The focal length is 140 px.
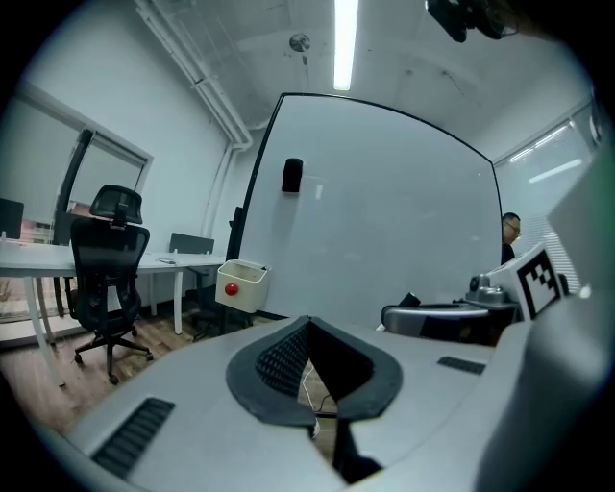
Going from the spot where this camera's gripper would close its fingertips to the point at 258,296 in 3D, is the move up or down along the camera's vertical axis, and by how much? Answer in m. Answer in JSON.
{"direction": "down", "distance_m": 0.077}

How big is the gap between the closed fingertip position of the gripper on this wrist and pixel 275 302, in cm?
35.1

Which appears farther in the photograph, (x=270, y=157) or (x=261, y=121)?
(x=261, y=121)

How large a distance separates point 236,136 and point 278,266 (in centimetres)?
277.5

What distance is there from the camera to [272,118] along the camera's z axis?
0.460 m

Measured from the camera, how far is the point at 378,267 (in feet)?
1.354

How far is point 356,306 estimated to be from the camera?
1.348 feet

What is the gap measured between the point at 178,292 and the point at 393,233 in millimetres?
1726

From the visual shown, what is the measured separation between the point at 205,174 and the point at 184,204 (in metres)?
0.605

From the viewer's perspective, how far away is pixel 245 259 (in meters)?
0.434

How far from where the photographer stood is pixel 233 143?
2173 mm

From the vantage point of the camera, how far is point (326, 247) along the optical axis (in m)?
0.423

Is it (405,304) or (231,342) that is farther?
(405,304)

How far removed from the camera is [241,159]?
7.438ft

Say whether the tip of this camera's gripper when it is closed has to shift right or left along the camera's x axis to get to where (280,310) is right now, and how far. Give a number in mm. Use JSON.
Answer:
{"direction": "left", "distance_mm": 91}

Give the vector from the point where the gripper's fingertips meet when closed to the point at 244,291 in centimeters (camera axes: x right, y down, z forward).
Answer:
(-16.0, 5.6, 21.8)

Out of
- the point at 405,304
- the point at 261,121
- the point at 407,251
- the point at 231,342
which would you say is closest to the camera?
the point at 231,342

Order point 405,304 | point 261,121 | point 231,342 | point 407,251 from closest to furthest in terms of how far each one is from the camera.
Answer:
1. point 231,342
2. point 405,304
3. point 407,251
4. point 261,121

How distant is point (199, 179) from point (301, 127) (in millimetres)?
2215

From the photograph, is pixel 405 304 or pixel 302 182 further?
pixel 302 182

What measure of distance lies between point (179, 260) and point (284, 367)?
1.626 meters

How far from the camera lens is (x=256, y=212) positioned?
0.439 metres

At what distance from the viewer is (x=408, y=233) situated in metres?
0.412

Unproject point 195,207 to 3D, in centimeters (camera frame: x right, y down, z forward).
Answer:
(-170.9, -61.1, 186.2)

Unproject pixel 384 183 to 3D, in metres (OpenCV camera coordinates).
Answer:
(0.257, -0.211, 0.423)

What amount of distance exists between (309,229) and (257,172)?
0.269 m

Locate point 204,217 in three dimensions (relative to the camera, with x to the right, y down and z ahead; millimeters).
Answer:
(-1680, -477, 2056)
